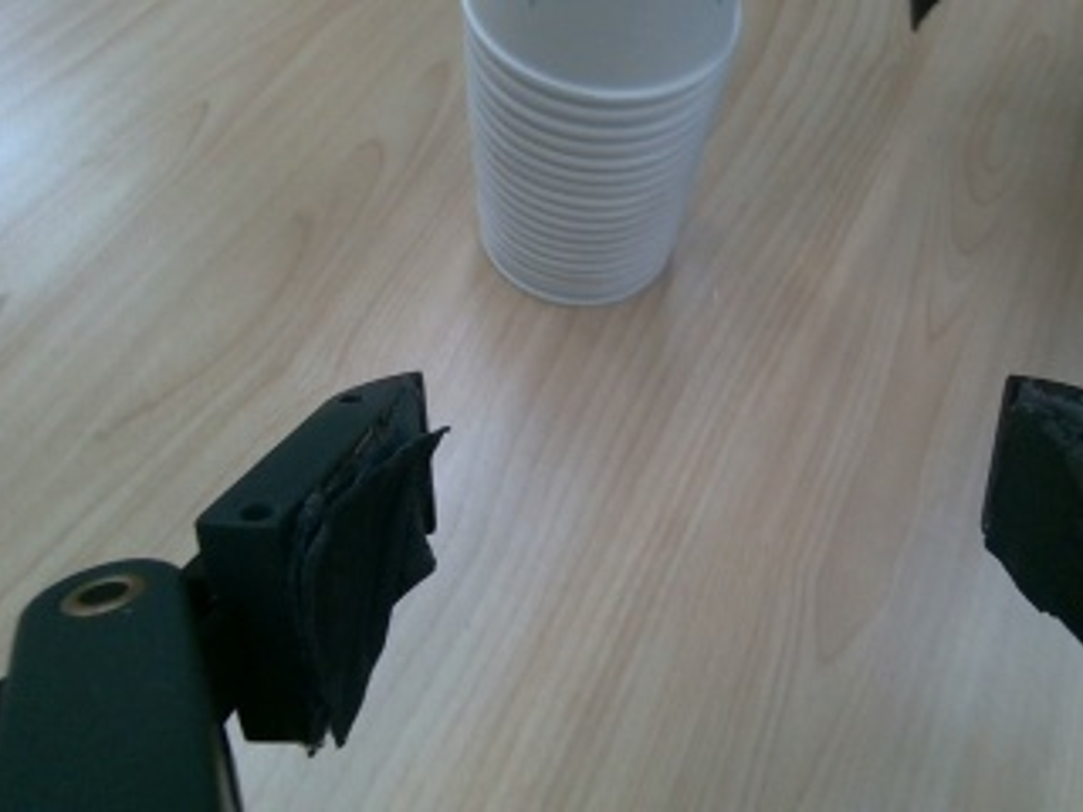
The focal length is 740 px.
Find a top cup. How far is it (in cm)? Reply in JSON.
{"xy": [617, 52], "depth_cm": 16.7}
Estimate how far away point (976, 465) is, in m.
0.256
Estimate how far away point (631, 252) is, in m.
0.240
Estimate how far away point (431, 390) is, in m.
0.240
